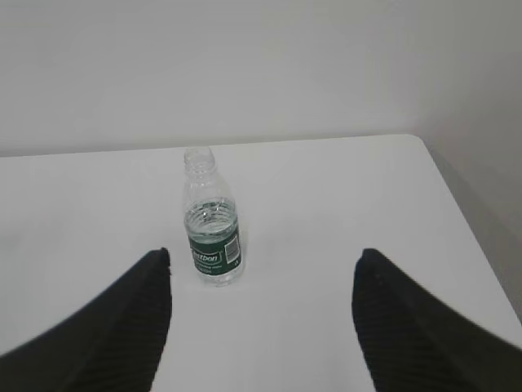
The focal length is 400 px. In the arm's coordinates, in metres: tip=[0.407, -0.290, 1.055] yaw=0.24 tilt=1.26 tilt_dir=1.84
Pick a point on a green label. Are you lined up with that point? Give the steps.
Green label: pixel (218, 257)
Going straight down, the gripper lands: below the picture
Gap right in the picture ≈ -0.059 m
Gap up in the picture ≈ 0.200 m
Picture right, in the arm's axes = (cos(yaw), sin(yaw)) = (cos(0.24), sin(0.24)) = (0.971, 0.238)
Picture up, in the arm's axes = (-sin(yaw), cos(yaw)) = (-0.238, 0.971)
Move = gap right * picture right + gap up * picture up = -0.059 * (0.971, 0.238) + 0.200 * (-0.238, 0.971) = (-0.105, 0.180) m
New position = tip + move = (0.407, -0.290) + (-0.105, 0.180) = (0.302, -0.110) m
Length of the move = sqrt((-0.105)^2 + 0.180^2) = 0.208 m
Lined up (within 0.02 m)? 0.208 >= 0.02, so no
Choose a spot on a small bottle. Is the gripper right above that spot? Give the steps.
Small bottle: pixel (209, 204)
Going straight down, the gripper lands: below the picture
Gap right in the picture ≈ -0.062 m
Gap up in the picture ≈ 0.222 m
Picture right, in the arm's axes = (cos(yaw), sin(yaw)) = (cos(0.24), sin(0.24)) = (0.971, 0.238)
Picture up, in the arm's axes = (-sin(yaw), cos(yaw)) = (-0.238, 0.971)
Move = gap right * picture right + gap up * picture up = -0.062 * (0.971, 0.238) + 0.222 * (-0.238, 0.971) = (-0.113, 0.201) m
New position = tip + move = (0.407, -0.290) + (-0.113, 0.201) = (0.294, -0.089) m
Length of the move = sqrt((-0.113)^2 + 0.201^2) = 0.231 m
Lined up (within 0.02 m)? 0.231 >= 0.02, so no
